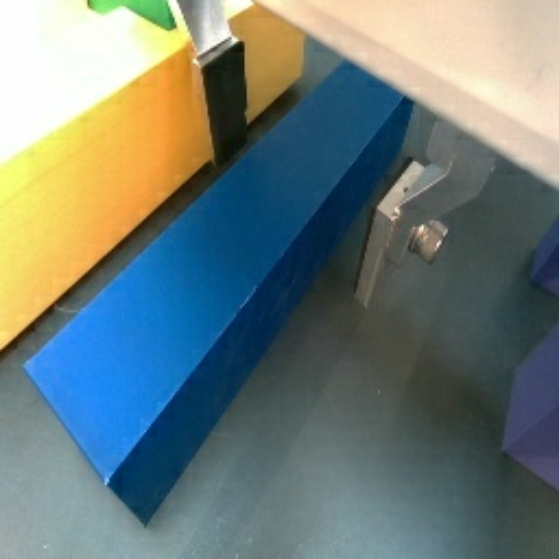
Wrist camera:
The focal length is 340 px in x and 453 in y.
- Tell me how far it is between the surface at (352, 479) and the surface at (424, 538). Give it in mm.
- Roughly 25 mm
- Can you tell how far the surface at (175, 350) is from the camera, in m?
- Roughly 0.095 m
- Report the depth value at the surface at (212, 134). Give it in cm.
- Roughly 16.2 cm
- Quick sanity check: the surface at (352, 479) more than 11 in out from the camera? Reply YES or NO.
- NO
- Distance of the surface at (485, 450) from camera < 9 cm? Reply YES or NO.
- NO
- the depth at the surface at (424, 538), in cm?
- Roughly 10.8 cm
